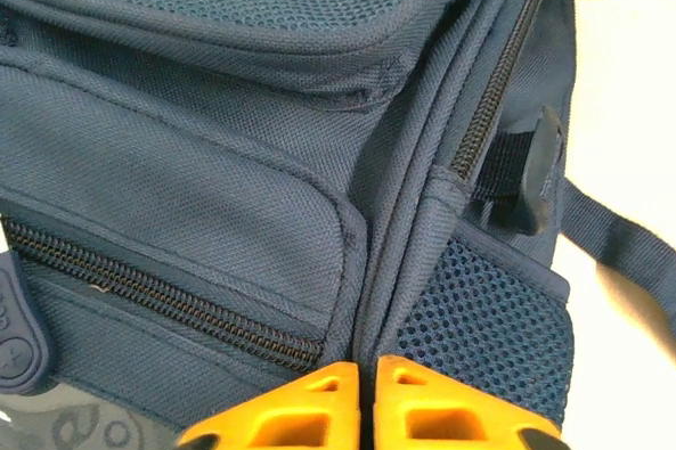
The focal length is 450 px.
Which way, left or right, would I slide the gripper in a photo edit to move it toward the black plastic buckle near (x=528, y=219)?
Right.
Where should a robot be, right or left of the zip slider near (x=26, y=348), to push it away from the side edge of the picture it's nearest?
Left.
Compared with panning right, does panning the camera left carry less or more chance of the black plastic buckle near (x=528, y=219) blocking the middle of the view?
Less.
